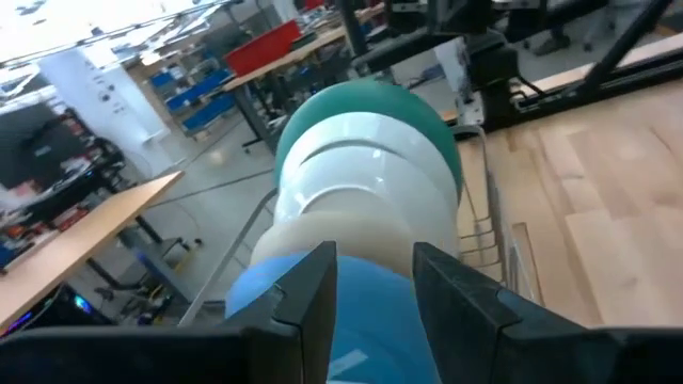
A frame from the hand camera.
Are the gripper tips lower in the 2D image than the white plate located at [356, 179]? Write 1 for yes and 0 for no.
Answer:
1
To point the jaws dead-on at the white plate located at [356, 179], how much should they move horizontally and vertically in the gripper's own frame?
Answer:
right: 0.1 in and down: 2.4 in
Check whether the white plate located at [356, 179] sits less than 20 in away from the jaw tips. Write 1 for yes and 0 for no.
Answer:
1
